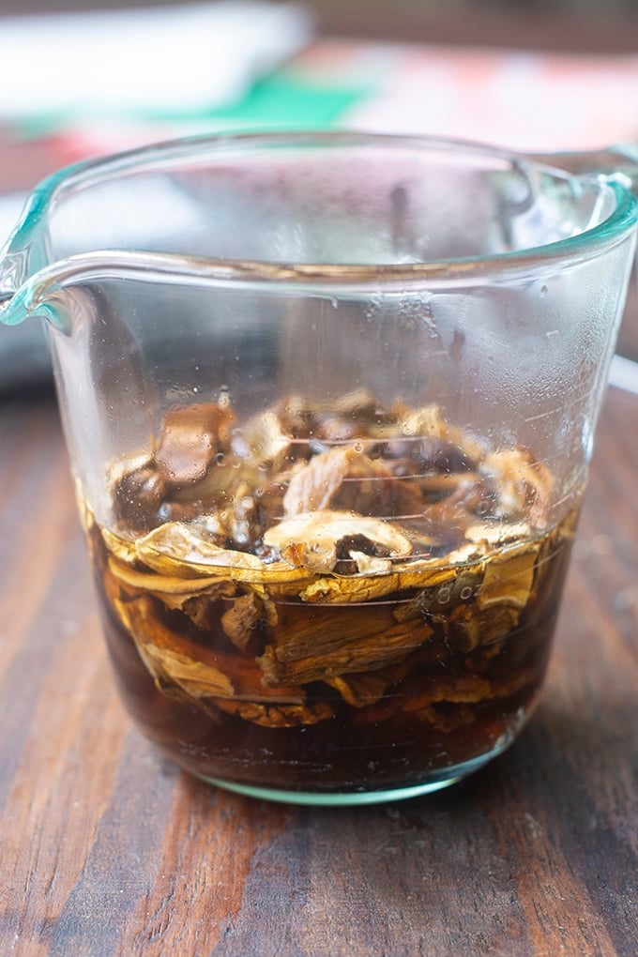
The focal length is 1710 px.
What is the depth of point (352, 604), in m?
0.282
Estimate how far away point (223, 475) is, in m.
0.286
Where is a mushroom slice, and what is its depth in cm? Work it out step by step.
Position in the image: (335, 539)
Edge pixels: (264, 539), (409, 540)
Size in the image = sqrt((409 - 264)^2 + (540 - 539)^2) = 145 px
Actual size ≈ 2.4 cm
Depth = focal length * actual size / size in the image = 1710 * 2.4 / 145 = 28.3 cm
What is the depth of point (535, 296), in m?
0.276
